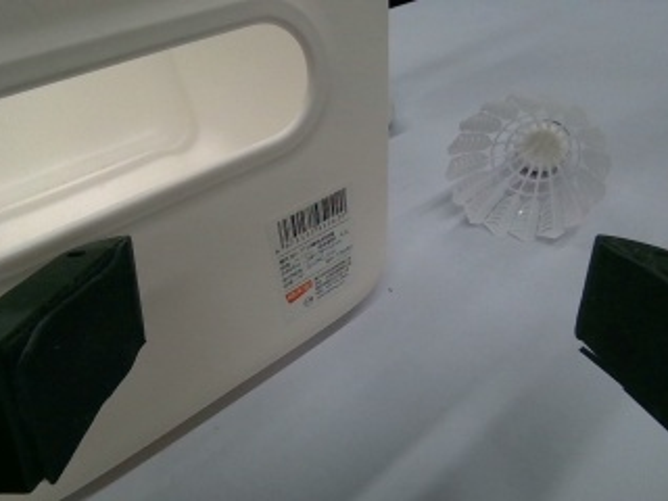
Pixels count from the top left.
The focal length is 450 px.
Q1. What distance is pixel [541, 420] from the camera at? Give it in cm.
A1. 13.9 centimetres.

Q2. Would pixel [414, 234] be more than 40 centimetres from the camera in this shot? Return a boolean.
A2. False

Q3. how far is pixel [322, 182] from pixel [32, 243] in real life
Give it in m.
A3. 0.075 metres.

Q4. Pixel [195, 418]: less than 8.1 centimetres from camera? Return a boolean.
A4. False

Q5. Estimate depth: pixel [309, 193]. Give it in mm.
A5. 128 millimetres.

